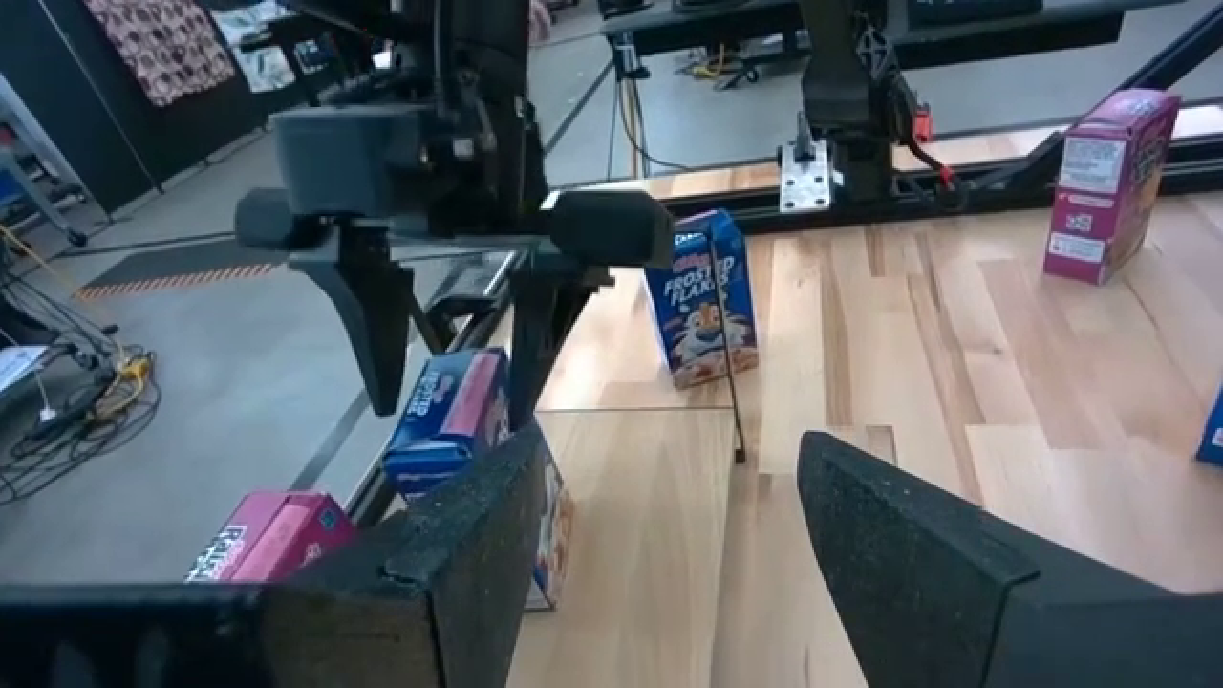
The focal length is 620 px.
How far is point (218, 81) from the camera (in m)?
5.072
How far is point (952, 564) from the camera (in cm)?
6.5
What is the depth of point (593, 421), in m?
0.424
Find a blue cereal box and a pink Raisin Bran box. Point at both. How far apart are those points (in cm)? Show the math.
Blue cereal box: at (690, 318), depth ≈ 45.8 cm
Pink Raisin Bran box: at (1118, 136), depth ≈ 41.7 cm
Difference across the image ≈ 31.2 cm
Depth difference = 45.8 - 41.7 = 4.1 cm
Total distance = √(difference across the image² + depth difference²) = √(31.2² + 4.1²) = 31.5 cm
